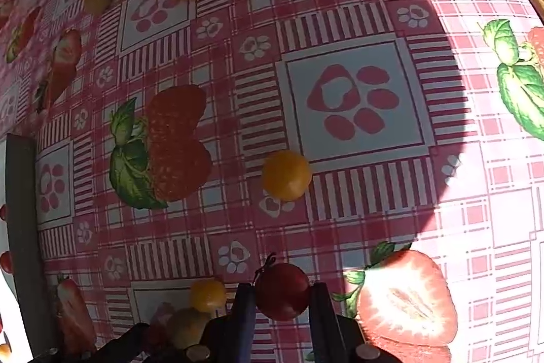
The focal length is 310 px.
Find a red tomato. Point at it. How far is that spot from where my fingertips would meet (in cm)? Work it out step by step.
Where the fingertips would meet: pixel (283, 300), depth ≈ 12.9 cm
Red tomato: pixel (283, 286), depth ≈ 11.1 cm
Forward = object depth - fingertip depth = 11.1 - 12.9 = -1.8 cm
Right of the fingertips ≈ 0.0 cm
Down from the fingertips ≈ -1.1 cm
Distance = sqrt(forward^2 + right^2 + down^2) = sqrt((-1.8)^2 + 0.0^2 + (-1.1)^2) = 2.1 cm
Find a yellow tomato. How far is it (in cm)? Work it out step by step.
Position in the image: (286, 172)
Edges: (277, 198), (295, 152)
Span in the image = sqrt((295 - 277)^2 + (198 - 152)^2) = 49 px
Real span ≈ 2.4 cm
Distance from the camera = focal length * real span / span in the image = 310 * 2.4 / 49 = 15.2 cm
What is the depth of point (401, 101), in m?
0.146
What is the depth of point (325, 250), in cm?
15.8
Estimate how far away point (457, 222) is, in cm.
13.9
